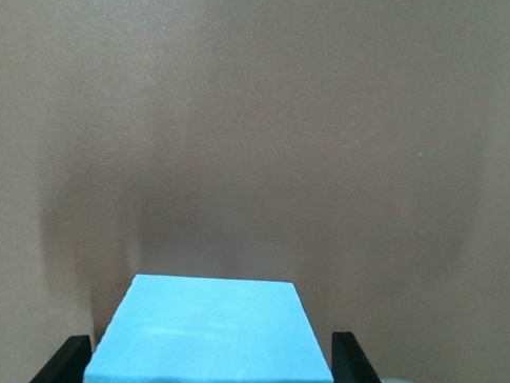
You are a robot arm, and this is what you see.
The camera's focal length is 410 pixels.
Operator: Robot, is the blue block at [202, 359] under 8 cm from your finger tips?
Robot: Yes.
